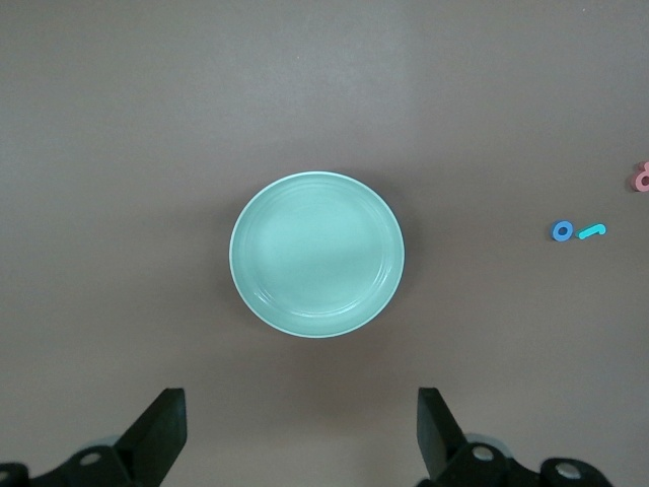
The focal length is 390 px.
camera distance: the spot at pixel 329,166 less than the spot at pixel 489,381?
Yes.
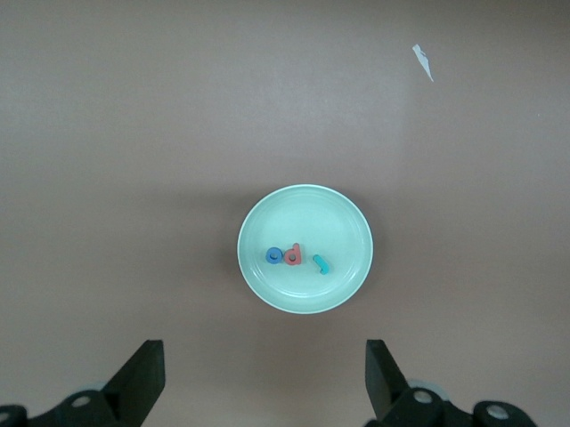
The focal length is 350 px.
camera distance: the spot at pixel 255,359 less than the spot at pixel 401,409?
No.
